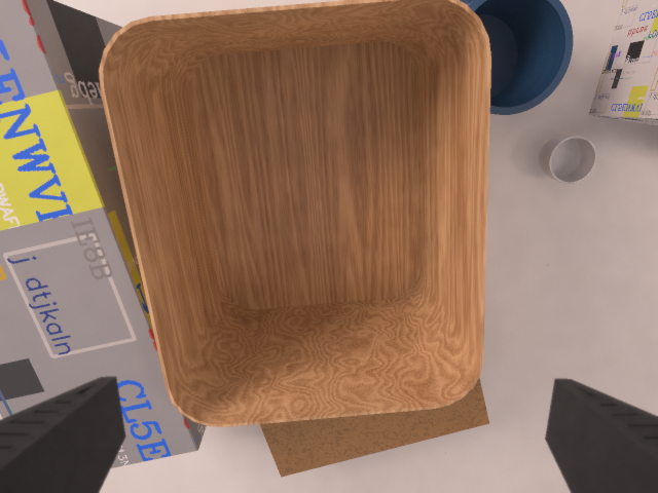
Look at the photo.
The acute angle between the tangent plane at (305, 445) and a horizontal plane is 0°.
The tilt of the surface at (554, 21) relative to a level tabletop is 88°.
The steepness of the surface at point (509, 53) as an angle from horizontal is 0°.
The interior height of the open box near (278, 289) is 138 millimeters.
